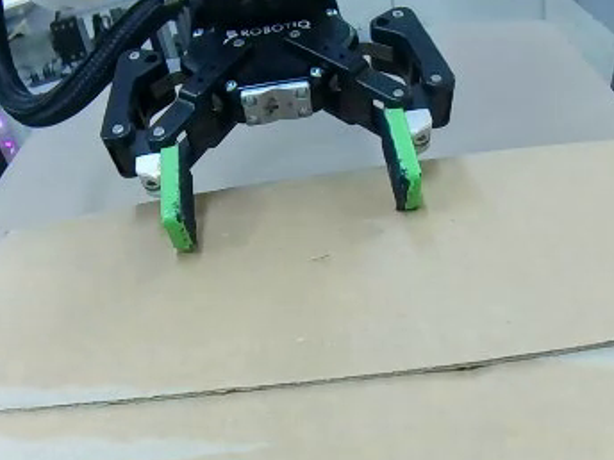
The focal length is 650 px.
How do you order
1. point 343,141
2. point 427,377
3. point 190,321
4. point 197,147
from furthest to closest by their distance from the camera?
point 343,141 > point 197,147 > point 190,321 > point 427,377

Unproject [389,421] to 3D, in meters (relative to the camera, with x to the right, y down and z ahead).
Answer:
(0.024, 0.055, 0.181)

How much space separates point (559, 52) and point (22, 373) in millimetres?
580

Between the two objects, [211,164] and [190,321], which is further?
[211,164]

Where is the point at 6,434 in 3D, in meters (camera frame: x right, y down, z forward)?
(-0.107, 0.069, 0.203)

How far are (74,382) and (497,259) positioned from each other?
0.523 ft

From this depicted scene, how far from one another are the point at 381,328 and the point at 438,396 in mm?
35

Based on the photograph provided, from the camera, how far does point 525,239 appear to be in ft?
0.770

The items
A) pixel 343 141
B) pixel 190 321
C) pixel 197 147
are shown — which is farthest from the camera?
pixel 343 141

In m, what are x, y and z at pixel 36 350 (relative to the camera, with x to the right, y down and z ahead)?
(-0.106, 0.044, 0.235)

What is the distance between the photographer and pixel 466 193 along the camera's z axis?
264mm

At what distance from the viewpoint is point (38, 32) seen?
6.233 feet

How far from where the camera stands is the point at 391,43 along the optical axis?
0.959ft

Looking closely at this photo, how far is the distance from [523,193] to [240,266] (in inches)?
4.71

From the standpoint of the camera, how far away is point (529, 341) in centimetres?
19.6

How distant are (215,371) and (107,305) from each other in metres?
0.064

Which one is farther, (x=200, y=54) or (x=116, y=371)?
(x=200, y=54)

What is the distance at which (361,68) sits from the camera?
27.2 cm

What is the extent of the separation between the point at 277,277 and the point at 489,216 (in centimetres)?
8.7

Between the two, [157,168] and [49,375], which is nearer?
[49,375]

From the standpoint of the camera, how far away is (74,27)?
179.5 centimetres

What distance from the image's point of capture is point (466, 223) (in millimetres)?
249

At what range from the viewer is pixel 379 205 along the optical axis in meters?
0.267
